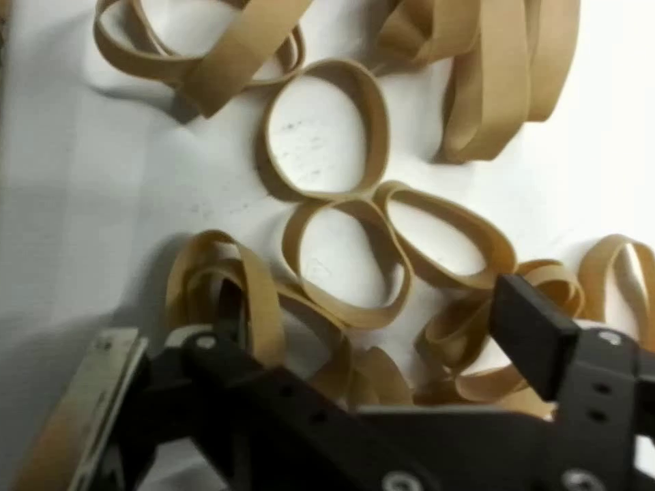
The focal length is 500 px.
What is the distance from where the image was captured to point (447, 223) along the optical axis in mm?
182

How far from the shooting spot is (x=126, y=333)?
11.4 cm

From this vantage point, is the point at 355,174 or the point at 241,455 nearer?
the point at 241,455

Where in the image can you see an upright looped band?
[265, 299]

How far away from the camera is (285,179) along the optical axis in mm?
160

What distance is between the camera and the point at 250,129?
0.157 meters

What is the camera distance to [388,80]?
165mm

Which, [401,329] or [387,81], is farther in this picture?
[401,329]

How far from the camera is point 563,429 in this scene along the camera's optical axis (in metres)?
0.084

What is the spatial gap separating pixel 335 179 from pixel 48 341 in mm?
107

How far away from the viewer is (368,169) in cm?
16.8

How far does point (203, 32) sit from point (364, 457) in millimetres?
126

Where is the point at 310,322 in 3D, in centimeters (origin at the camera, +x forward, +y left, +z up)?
(17.4, 0.6, -2.7)

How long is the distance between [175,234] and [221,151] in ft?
0.101

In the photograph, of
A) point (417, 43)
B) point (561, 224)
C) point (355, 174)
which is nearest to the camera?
point (417, 43)

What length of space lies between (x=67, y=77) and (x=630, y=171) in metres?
0.195

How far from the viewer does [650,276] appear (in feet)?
0.653

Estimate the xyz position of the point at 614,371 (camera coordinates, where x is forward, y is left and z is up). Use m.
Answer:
(0.103, -0.056, -0.025)
